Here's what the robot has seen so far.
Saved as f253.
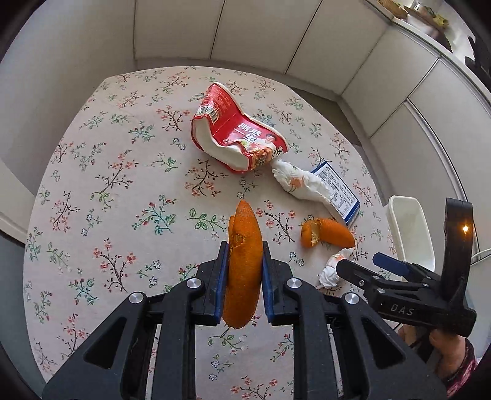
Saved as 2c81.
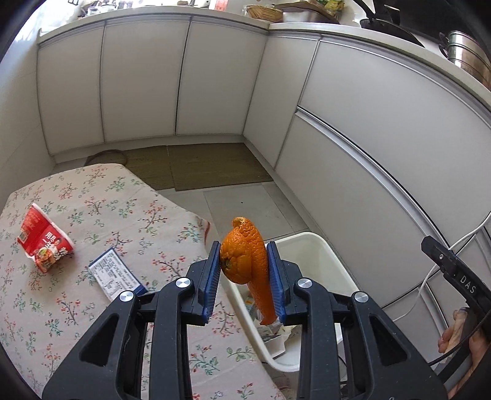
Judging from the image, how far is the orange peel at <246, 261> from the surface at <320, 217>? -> It comes to 614 mm.
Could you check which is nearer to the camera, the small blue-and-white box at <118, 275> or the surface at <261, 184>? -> Should be the small blue-and-white box at <118, 275>.
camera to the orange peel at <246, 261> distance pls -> I'd say 100 mm.
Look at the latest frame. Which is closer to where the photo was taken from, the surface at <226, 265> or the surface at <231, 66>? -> the surface at <226, 265>
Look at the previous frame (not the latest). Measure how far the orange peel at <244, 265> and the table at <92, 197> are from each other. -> My estimate is 208 mm.
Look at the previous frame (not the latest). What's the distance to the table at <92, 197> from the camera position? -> Estimated at 176 mm.
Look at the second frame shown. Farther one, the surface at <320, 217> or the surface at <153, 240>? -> The more distant is the surface at <320, 217>.
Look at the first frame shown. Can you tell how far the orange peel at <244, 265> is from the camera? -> 95 mm from the camera.
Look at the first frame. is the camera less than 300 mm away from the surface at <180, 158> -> yes
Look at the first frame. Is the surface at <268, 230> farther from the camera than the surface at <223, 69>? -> no
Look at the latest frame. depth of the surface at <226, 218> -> Looks like 720 mm.
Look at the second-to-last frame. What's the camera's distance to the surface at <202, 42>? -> Looks like 628 mm.
